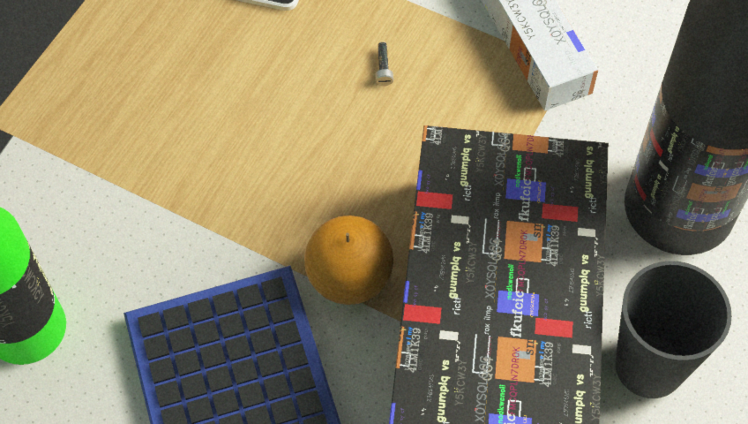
**Question:** Give the depth of the cup @ (669, 325) relative to the camera.
**Answer:** around 93.4 cm

**Question:** which one closer to camera, the surface at (539, 379) or the surface at (28, 231)?
**Answer:** the surface at (539, 379)

**Question:** The bolt @ (384, 71) and the surface at (408, 383): which one is nearer to the camera?
**Answer:** the surface at (408, 383)

